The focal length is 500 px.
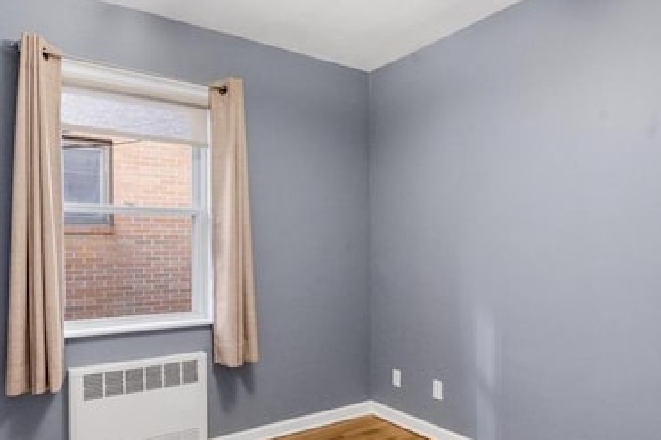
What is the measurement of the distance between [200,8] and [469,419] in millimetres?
3000

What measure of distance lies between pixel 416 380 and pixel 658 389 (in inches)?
61.0

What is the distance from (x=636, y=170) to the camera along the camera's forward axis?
248cm

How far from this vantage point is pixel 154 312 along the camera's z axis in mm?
3277

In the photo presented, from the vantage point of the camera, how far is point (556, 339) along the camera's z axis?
9.04 feet

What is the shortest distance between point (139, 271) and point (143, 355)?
25.0 inches

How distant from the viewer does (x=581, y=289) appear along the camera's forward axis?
8.77ft

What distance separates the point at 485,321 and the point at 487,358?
0.23 metres

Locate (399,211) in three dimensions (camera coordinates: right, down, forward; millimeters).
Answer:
(502, -56, 3766)

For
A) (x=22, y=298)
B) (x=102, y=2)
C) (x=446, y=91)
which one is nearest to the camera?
(x=22, y=298)

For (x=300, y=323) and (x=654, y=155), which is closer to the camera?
(x=654, y=155)

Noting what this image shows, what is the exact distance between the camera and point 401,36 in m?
3.47

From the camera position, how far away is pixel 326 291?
375cm

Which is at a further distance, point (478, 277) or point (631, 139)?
point (478, 277)

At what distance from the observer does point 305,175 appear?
3.67 m

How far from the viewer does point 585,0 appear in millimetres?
2715

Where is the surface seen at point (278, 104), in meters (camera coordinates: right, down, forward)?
(-0.37, -0.80, 3.57)

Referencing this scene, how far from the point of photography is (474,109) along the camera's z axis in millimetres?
3266

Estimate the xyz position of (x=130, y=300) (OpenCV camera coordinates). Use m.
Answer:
(-1.33, 0.54, 3.25)

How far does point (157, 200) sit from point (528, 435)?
2.70 m

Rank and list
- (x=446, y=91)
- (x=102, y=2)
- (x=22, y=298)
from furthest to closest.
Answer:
(x=446, y=91) → (x=102, y=2) → (x=22, y=298)

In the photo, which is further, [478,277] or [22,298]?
[478,277]

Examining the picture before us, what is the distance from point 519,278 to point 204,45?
2.41m
